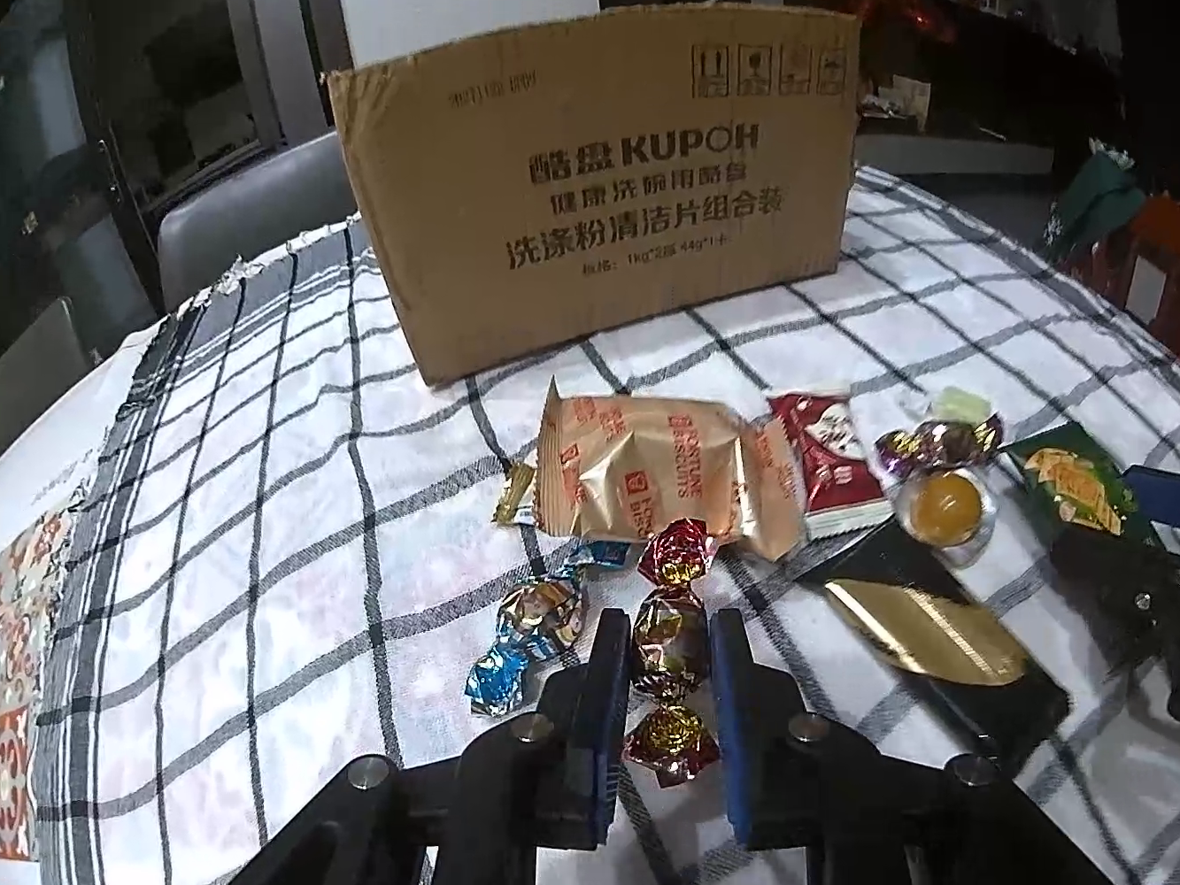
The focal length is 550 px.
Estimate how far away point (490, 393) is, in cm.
23.3
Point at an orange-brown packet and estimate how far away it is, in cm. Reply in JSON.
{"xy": [623, 466], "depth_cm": 14.9}
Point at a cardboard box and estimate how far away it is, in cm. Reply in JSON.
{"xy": [554, 183], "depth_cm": 18.9}
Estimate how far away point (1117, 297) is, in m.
0.408
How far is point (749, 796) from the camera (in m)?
0.069
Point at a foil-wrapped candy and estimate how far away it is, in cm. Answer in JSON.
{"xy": [540, 619], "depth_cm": 14.5}
